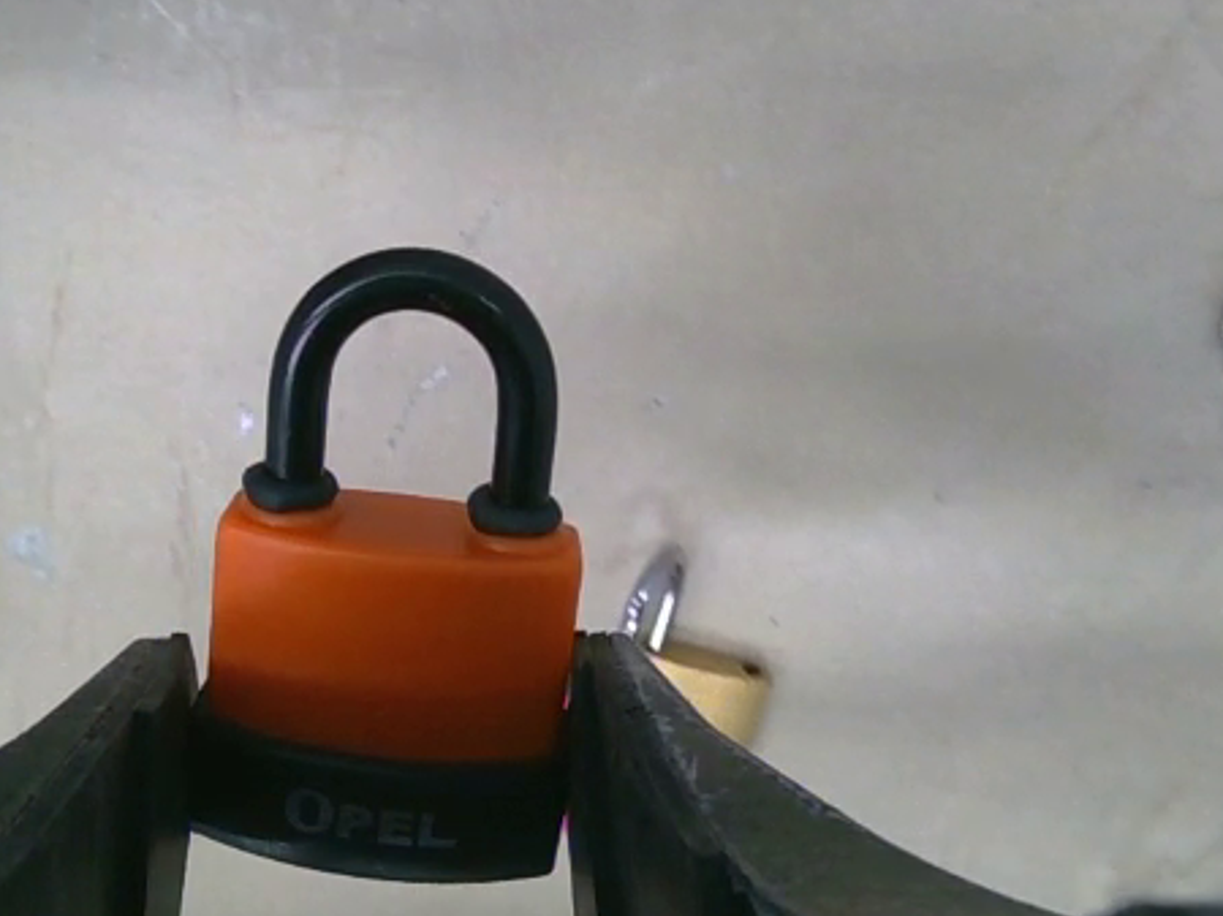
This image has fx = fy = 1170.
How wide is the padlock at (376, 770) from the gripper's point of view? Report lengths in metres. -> 0.041 metres
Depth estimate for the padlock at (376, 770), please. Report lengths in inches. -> 5.1 inches
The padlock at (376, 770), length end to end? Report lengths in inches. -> 2.8 inches
